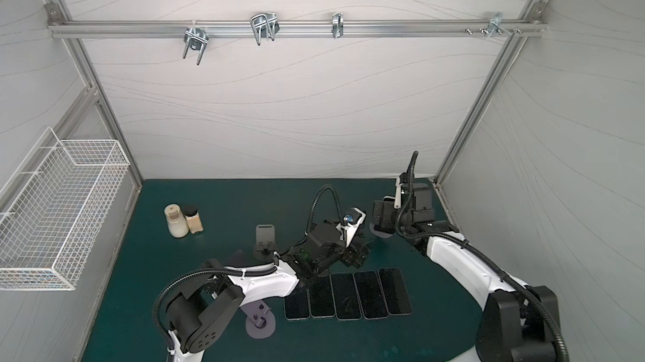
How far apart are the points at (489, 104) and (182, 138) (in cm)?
101.4
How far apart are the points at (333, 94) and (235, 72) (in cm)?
30.5
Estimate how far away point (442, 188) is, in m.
1.287
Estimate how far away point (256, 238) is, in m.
0.972
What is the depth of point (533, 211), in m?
0.833
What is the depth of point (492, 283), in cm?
49.2
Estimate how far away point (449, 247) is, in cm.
59.3
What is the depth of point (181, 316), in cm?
50.6
